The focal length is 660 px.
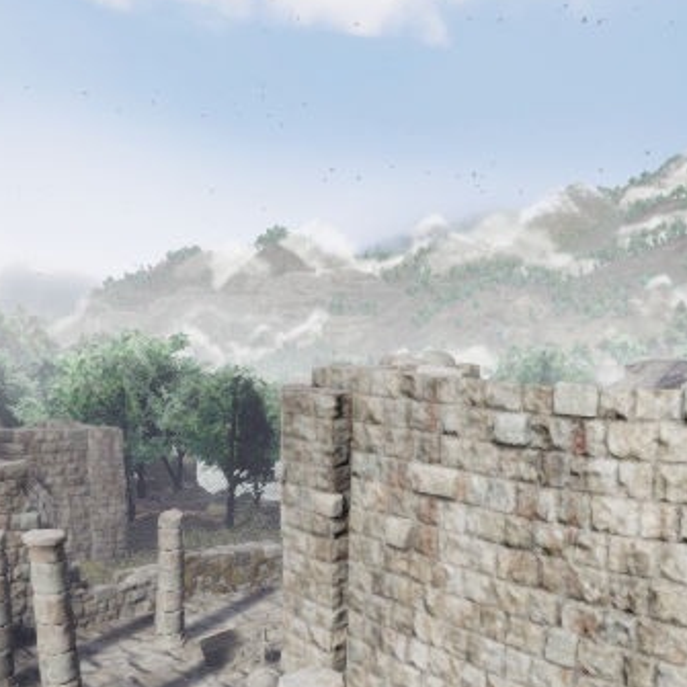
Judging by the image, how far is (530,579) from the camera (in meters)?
7.24

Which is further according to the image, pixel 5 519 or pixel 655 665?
pixel 5 519

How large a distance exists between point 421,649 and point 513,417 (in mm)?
3624

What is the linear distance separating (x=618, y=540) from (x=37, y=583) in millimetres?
9165

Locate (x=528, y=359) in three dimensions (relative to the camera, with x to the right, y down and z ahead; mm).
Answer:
(20674, 1986, 71619)

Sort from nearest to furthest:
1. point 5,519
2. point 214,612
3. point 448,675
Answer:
point 448,675
point 5,519
point 214,612

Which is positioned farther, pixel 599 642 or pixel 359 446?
pixel 359 446

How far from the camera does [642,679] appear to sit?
6044 millimetres

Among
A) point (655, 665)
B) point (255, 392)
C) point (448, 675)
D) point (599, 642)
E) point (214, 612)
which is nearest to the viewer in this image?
point (655, 665)

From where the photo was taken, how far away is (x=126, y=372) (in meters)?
41.0

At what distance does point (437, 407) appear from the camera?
8.54 m

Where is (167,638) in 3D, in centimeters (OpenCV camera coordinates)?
(-423, 722, 1589)

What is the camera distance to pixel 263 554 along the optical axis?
20.6m

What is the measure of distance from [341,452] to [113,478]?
23.0 m

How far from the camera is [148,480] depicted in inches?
2354

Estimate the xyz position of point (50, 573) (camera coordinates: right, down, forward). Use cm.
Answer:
(-460, 376, 1100)

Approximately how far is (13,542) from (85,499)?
13578 mm

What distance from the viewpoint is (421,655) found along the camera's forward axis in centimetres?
847

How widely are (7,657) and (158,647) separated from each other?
10.7 feet

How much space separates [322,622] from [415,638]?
1696 mm

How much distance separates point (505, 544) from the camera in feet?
24.8

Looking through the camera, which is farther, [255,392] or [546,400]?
[255,392]

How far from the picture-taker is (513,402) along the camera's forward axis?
7664 mm
